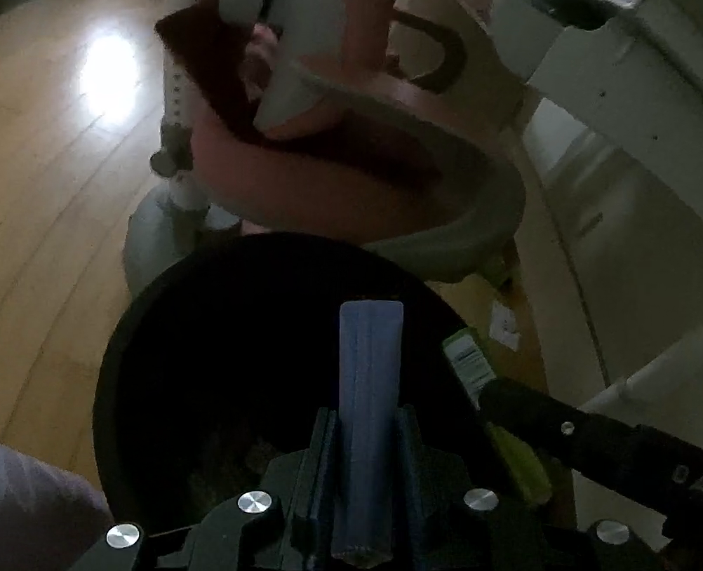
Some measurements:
[INFO] the spot at pixel (x=621, y=148) vs the spot at pixel (x=504, y=422) closest: The spot at pixel (x=504, y=422).
[INFO] the spot at pixel (x=178, y=251) depth value: 66.3cm.
[INFO] the spot at pixel (x=621, y=148) → the spot at pixel (x=504, y=422) length: 25.0cm.
[INFO] estimated depth of the spot at pixel (x=116, y=492): 16.1cm.
[INFO] the spot at pixel (x=485, y=430) to the spot at pixel (x=178, y=251) dist: 55.6cm.
